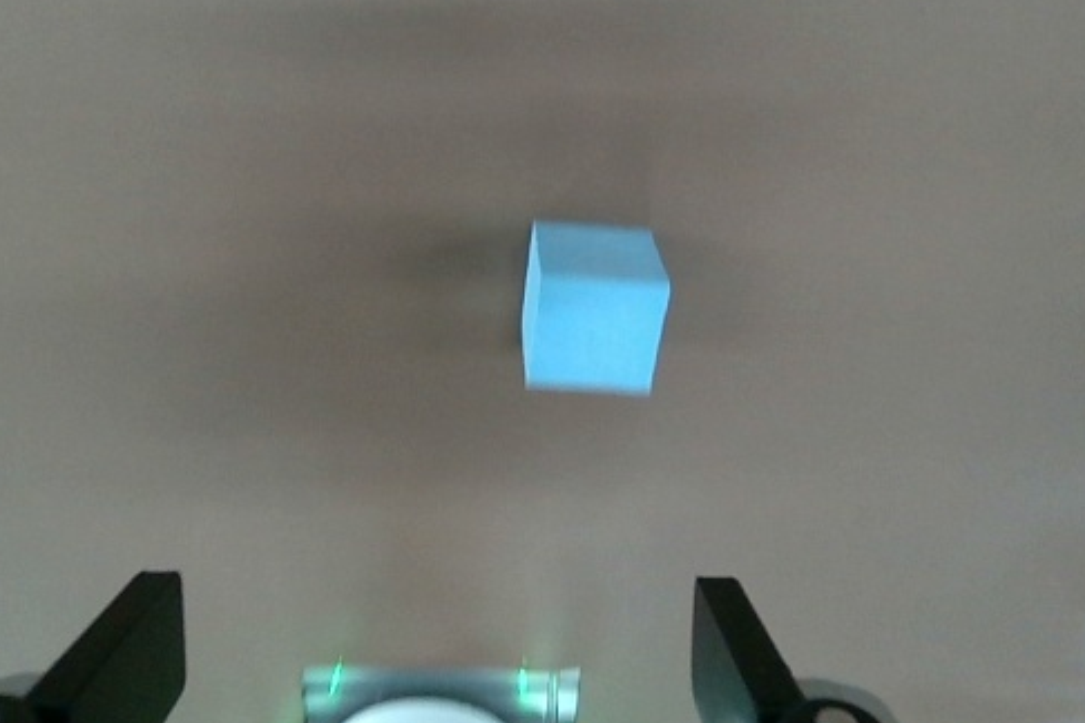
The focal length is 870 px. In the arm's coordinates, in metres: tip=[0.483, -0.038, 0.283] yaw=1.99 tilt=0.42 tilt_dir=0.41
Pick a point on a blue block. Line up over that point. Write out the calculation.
Blue block: at (594, 291)
Going straight down, the gripper lands at: (473, 109)
Offset right in the picture ~ 0.055 m
Offset up in the picture ~ -0.071 m
Picture right, in the arm's axes = (cos(yaw), sin(yaw)) = (cos(1.99), sin(1.99)) = (-0.407, 0.913)
Picture up, in the arm's axes = (-sin(yaw), cos(yaw)) = (-0.913, -0.407)
Move = offset right * picture right + offset up * picture up = 0.055 * (-0.407, 0.913) + (-0.071) * (-0.913, -0.407) = (0.042, 0.079) m
New position = tip + move = (0.483, -0.038) + (0.042, 0.079) = (0.525, 0.041) m
Distance to move = sqrt(0.042**2 + 0.079**2) = 0.089 m
Lined up already (within 0.02 m)? 0.089 >= 0.02, so no
